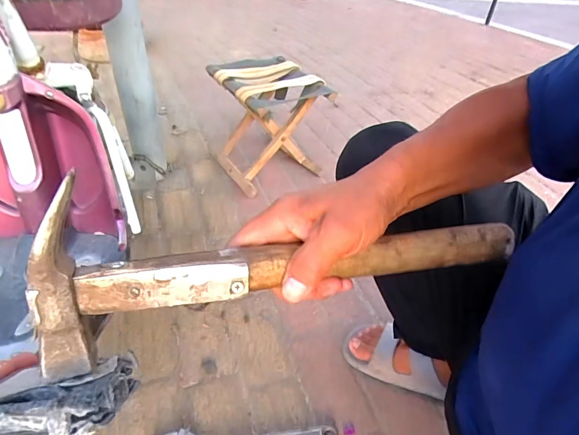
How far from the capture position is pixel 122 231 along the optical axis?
63.8 centimetres

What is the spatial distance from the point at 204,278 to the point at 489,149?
0.923ft

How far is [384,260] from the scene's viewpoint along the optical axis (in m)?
0.322

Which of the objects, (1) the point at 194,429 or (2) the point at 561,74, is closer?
(2) the point at 561,74

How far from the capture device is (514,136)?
1.190ft

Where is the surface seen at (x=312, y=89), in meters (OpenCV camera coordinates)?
(0.064, -0.345, 1.028)

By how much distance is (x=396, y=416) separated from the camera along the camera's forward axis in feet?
2.112

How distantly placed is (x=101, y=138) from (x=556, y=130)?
1.881 ft

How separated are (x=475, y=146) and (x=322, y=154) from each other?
3.211ft

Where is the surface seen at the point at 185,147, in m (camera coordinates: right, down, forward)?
(-0.352, -0.238, 1.287)

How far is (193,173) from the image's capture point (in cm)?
118.9

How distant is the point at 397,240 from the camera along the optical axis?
1.084 ft

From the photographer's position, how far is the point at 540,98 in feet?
1.076

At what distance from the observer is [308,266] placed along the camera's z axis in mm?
279

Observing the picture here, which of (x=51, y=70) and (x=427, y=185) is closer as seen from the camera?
(x=427, y=185)

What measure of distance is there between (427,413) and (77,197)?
0.704 meters

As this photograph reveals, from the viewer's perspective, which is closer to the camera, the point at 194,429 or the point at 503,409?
the point at 503,409

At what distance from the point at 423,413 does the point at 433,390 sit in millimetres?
43

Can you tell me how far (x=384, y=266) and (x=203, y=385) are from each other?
482 millimetres

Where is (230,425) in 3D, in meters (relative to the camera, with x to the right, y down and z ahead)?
(-0.095, 0.338, 0.616)

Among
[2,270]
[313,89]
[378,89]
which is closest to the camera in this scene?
[2,270]

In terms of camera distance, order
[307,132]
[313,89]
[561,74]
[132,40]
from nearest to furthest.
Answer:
[561,74] → [132,40] → [313,89] → [307,132]

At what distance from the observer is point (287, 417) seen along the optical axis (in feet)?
2.078
